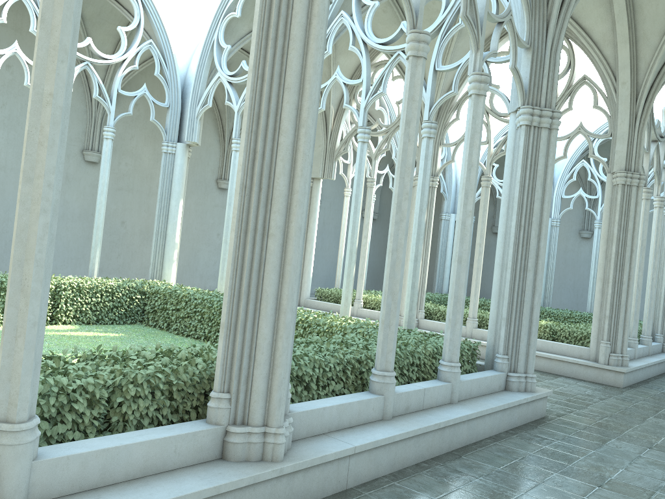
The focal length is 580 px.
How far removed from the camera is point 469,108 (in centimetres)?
655

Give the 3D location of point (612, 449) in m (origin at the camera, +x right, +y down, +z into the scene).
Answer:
(3.17, 2.26, 6.53)

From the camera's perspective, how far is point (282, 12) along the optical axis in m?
4.07

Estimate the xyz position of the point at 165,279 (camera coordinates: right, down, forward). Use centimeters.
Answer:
(-379, 67, 1304)

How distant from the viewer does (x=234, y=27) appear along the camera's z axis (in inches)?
510

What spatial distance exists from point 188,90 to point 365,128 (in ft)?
18.4

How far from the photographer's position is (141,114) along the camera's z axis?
17.1 meters

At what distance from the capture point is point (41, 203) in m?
2.97

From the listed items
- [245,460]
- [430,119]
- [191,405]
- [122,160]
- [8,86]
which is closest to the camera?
[245,460]

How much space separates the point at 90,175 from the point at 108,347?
8.65 meters

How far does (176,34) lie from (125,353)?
11.4 meters

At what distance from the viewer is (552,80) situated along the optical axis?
25.1ft

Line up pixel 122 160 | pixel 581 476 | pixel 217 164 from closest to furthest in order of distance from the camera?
pixel 581 476 → pixel 122 160 → pixel 217 164

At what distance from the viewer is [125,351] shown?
15.5ft

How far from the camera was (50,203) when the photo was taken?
300 centimetres

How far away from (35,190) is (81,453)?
1.47 m

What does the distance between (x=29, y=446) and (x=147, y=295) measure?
8854mm

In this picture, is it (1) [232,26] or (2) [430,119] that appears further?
(1) [232,26]

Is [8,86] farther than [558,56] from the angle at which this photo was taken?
Yes

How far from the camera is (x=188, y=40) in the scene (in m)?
14.3

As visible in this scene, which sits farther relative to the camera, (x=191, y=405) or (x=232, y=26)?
(x=232, y=26)

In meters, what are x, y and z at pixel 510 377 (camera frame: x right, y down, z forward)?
(2.30, 1.66, 7.45)

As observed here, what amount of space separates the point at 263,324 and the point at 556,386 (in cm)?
776
